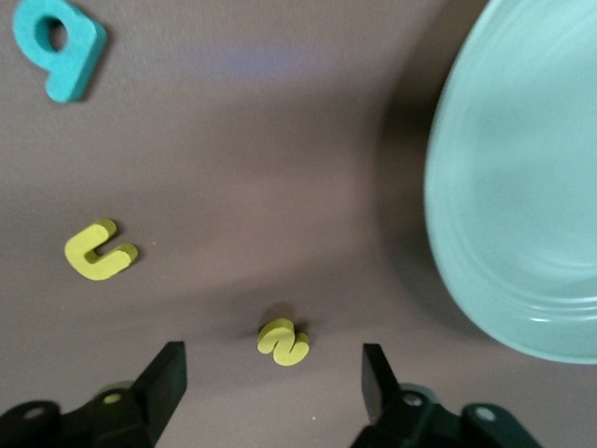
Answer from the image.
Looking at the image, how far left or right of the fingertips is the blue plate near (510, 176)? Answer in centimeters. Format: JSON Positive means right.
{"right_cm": 10.3}
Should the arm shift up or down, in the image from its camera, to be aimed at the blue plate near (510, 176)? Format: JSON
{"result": "up"}
